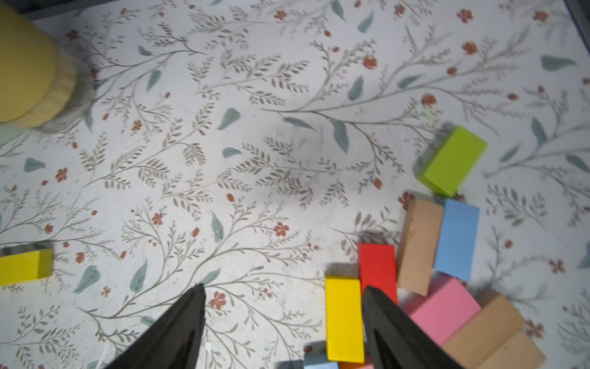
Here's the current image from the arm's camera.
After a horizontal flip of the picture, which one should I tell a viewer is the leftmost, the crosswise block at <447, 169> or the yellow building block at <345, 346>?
the crosswise block
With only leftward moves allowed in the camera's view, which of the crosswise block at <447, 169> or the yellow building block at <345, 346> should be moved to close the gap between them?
the crosswise block
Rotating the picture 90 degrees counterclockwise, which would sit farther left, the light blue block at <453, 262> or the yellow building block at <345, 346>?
the light blue block
